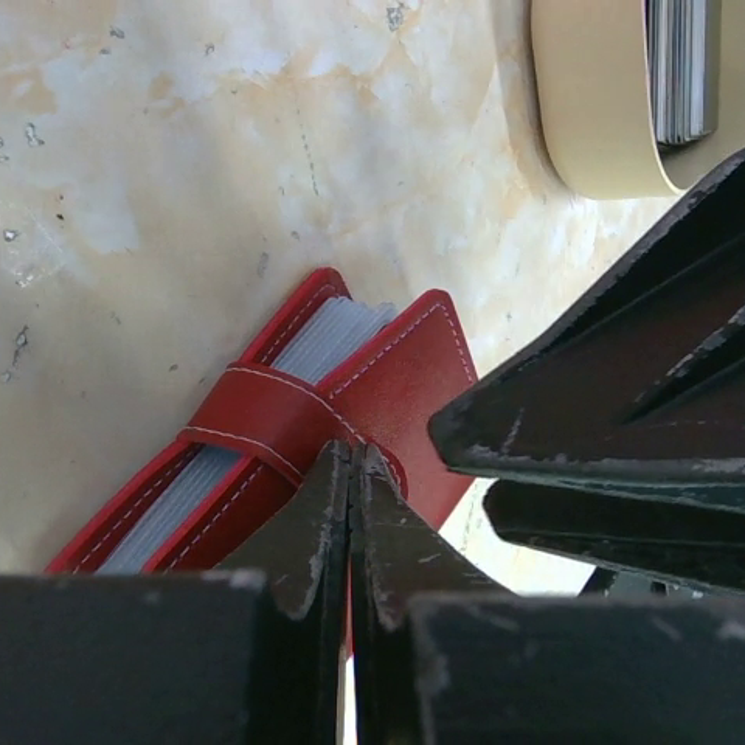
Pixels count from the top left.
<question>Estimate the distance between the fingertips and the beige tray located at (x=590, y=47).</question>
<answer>16.8cm</answer>
